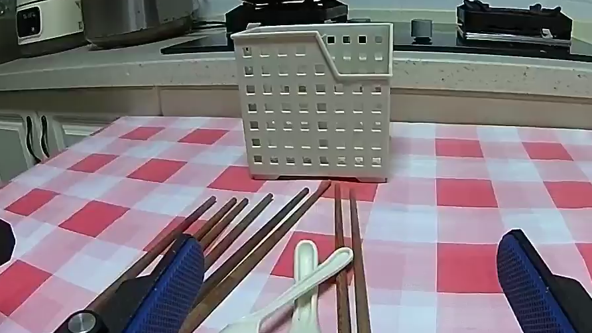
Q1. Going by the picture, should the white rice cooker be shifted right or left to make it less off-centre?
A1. right

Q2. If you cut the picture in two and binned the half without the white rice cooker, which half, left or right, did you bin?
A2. right

